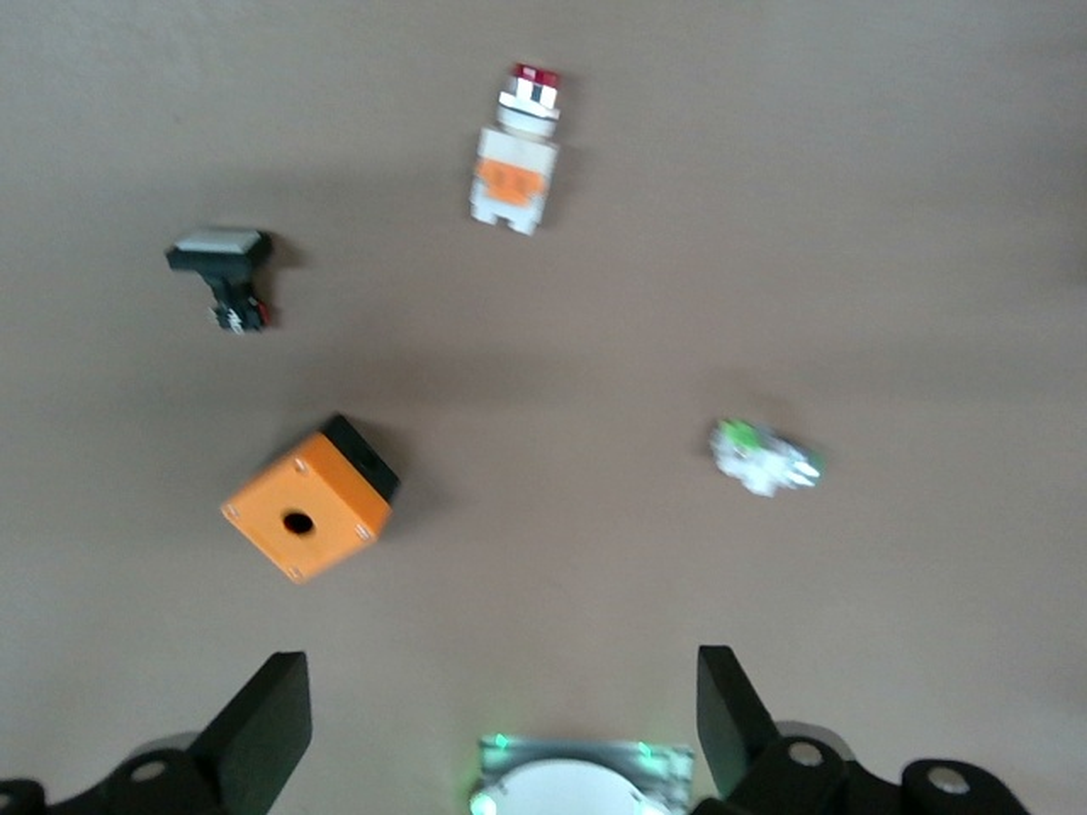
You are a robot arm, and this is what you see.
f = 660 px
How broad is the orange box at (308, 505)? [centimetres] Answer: 9.9 centimetres.
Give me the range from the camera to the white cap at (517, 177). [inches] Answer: 13.7 inches.
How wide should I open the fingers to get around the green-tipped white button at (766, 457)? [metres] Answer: 0.040 metres.
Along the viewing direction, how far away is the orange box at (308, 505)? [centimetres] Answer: 41.8 centimetres.
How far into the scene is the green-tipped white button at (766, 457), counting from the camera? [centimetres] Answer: 40.9 centimetres.
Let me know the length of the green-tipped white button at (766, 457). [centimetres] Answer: 7.1 centimetres.
